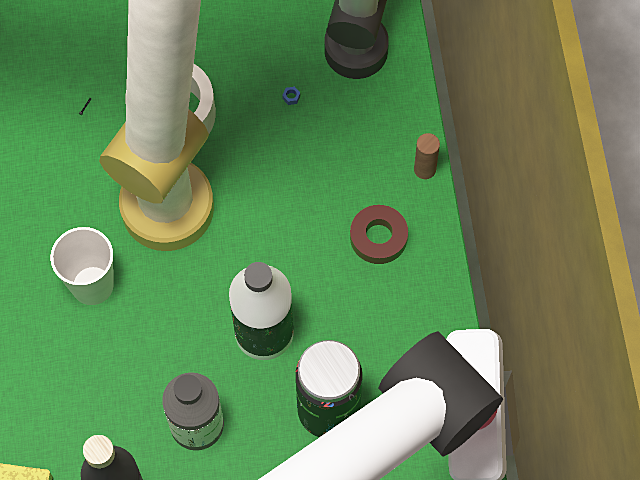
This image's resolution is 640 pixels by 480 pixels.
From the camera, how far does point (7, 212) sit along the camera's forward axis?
2041 millimetres

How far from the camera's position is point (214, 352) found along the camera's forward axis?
197.2cm

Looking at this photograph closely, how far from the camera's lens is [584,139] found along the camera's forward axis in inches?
70.19

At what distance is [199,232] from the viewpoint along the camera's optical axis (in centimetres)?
200.9

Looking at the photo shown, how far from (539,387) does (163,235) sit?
1.906ft

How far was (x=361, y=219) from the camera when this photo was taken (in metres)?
2.015

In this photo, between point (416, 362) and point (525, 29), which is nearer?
point (416, 362)

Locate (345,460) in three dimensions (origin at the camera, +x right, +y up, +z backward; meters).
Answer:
(0.021, -0.183, -1.402)

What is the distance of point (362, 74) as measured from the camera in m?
2.094

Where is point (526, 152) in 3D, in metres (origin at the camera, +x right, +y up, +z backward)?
(0.260, 0.110, -2.128)

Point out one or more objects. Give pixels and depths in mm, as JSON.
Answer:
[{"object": "cup", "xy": [84, 264], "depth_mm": 1999}, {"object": "jar", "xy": [327, 386], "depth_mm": 1798}]

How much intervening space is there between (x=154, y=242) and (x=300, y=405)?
281 mm

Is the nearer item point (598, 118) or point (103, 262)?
point (103, 262)

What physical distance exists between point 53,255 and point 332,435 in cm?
60.3

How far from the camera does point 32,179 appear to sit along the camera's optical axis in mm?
2058

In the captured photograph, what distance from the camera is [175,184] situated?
1.913m

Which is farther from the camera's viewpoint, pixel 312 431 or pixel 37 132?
pixel 37 132

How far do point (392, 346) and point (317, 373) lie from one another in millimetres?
193
